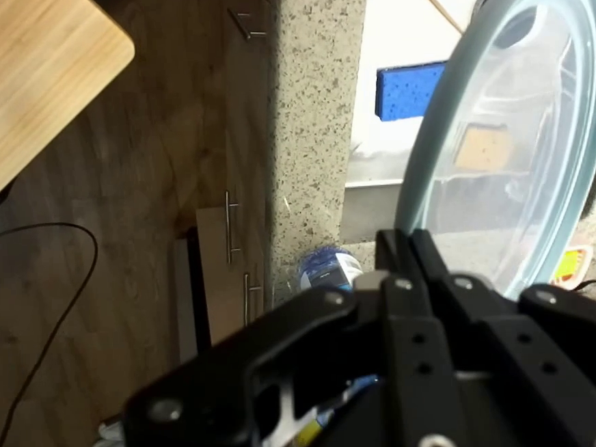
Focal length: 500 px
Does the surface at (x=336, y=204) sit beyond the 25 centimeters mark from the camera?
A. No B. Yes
B.
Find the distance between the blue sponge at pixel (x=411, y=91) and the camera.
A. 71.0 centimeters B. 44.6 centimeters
A.
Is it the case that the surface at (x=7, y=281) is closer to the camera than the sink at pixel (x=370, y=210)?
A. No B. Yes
A.
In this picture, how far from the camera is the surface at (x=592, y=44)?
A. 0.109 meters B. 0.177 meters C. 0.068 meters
B.
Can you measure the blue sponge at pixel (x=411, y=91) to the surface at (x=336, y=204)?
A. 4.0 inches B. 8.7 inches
B.
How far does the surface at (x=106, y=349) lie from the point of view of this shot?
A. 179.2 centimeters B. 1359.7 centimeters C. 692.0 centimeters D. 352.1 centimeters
A.
